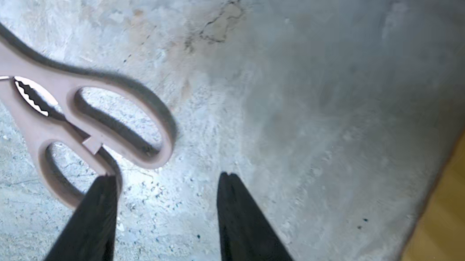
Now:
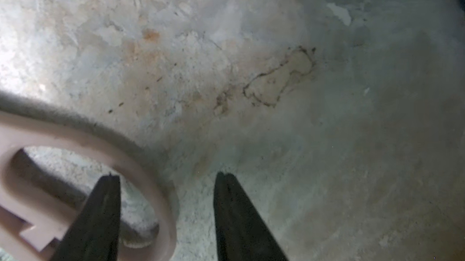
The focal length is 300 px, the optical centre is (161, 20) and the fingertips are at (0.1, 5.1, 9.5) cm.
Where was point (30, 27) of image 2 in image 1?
[76, 21]
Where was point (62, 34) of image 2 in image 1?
[92, 21]
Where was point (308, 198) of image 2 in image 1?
[269, 105]
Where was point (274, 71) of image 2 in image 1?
[217, 19]
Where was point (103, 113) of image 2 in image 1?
[121, 63]
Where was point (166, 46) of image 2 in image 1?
[148, 17]
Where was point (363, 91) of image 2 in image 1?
[284, 21]
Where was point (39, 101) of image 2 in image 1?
[86, 61]
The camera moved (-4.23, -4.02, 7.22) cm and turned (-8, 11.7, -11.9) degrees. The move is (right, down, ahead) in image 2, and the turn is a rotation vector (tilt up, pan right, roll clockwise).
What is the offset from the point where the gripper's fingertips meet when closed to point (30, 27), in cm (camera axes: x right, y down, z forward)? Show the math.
In image 1: (76, 21)
Lens distortion: small
Without the rotation = (76, 21) rotated by (8, -11.7, 11.9) degrees = (10, -49)
Disparity in y = -49 - 27 = -76 px
Pixels from centre = -49 - 20 = -69 px
Depth = (focal length * move down - pixels from centre * move ahead) / disparity = (300 * (-4.02) - (-69) * 7.22) / (-76) = (-1206 - (-498.18)) / (-76) = -707.82 / (-76) = 9.3 cm
Right of the camera = (x - centre x) * depth / focal length = (30 - 161) * 9.3 / 300 = -4.1 cm
Down from the camera = (y - centre y) * depth / focal length = (27 - 20) * 9.3 / 300 = 0.2 cm
Offset = (right, down, depth) - fingertips = (-4.1, 0.2, 9.3) - (0.1, 5.1, 9.5) = (-4.2, -4.9, -0.2) cm
Between the fingers? no
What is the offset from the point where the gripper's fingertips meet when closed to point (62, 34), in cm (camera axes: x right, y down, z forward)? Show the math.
In image 1: (92, 21)
Lens distortion: small
Without the rotation = (92, 21) rotated by (8, -11.7, 11.9) degrees = (28, -45)
Disparity in y = -45 - 34 = -79 px
Pixels from centre = -45 - 20 = -65 px
Depth = (focal length * move down - pixels from centre * move ahead) / disparity = (300 * (-4.02) - (-65) * 7.22) / (-79) = (-1206 - (-469.3)) / (-79) = -736.7 / (-79) = 9.3 cm
Right of the camera = (x - centre x) * depth / focal length = (62 - 161) * 9.3 / 300 = -3.1 cm
Down from the camera = (y - centre y) * depth / focal length = (34 - 20) * 9.3 / 300 = 0.4 cm
Offset = (right, down, depth) - fingertips = (-3.1, 0.4, 9.3) - (0.1, 5.1, 9.5) = (-3.2, -4.7, -0.2) cm
Between the fingers? no
